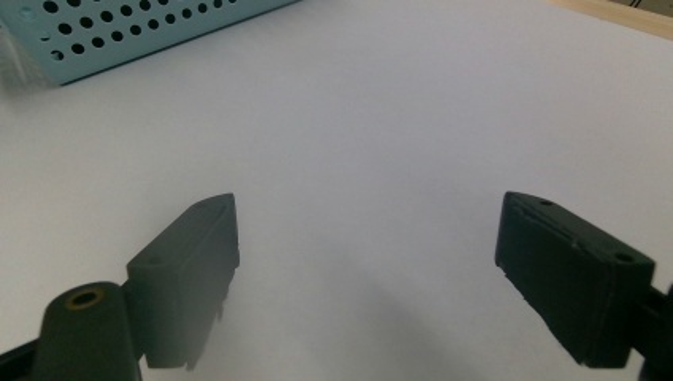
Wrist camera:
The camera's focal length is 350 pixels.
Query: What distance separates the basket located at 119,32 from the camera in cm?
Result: 27.8 cm
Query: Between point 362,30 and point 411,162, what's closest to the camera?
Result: point 411,162
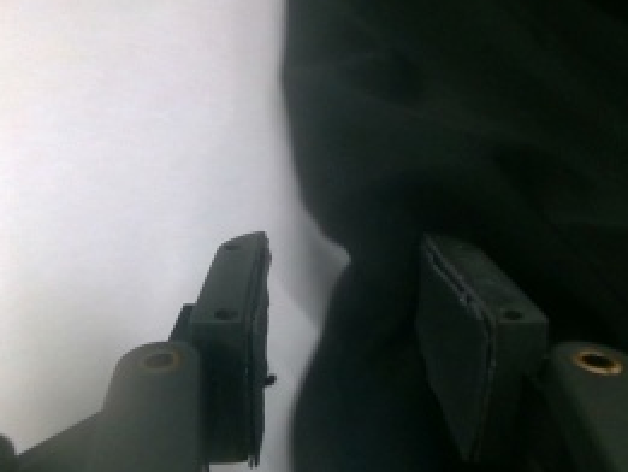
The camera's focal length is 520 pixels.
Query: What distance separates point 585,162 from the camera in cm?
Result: 16.6 cm
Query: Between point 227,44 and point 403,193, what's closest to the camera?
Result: point 403,193
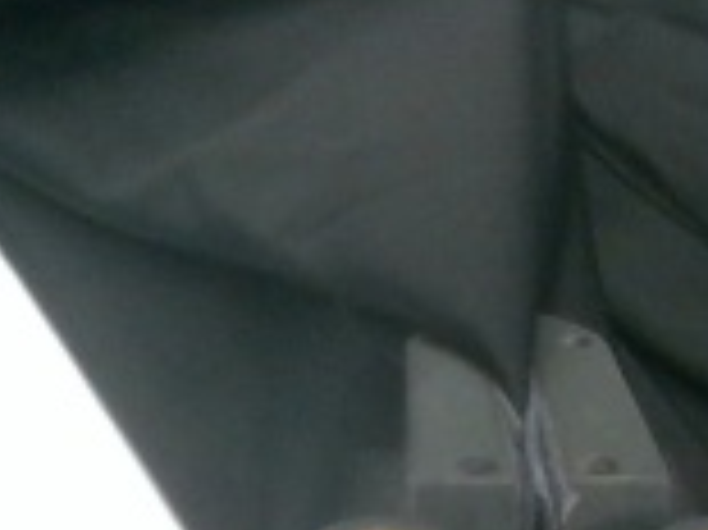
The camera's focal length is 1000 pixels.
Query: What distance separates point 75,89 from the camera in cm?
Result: 18.8 cm
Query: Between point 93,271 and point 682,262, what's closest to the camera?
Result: point 93,271
